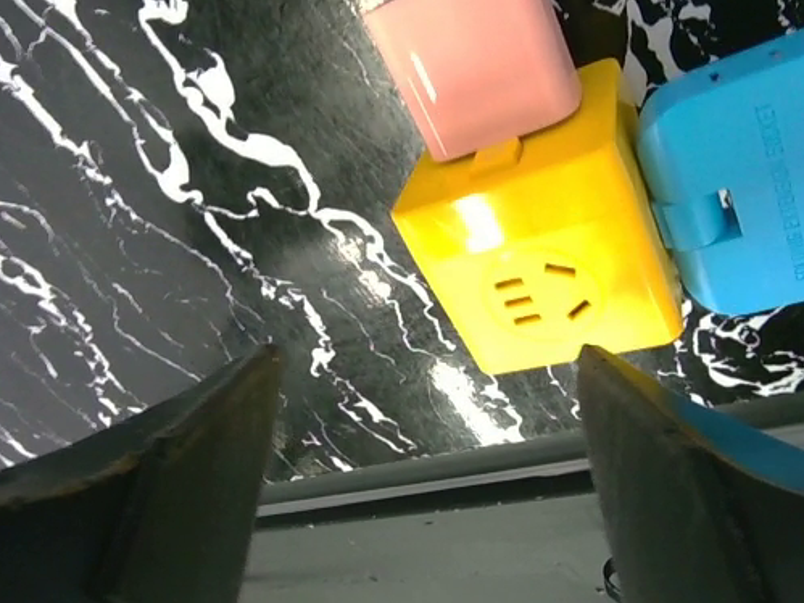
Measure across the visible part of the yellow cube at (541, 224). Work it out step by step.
Physical size ≈ 5.9 cm
Endpoints: (414, 255), (646, 199)
Apparent size = √((646 - 414)² + (255 - 199)²) = 239 px
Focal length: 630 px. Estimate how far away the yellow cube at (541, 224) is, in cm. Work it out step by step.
Distance from the camera = focal length · physical size / apparent size = 630 · 5.9 / 239 = 15.6 cm
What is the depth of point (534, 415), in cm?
28.3
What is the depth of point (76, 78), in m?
0.229
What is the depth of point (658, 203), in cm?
15.8
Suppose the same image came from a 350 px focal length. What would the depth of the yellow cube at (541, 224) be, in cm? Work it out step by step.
Distance from the camera = focal length · physical size / apparent size = 350 · 5.9 / 239 = 8.6 cm
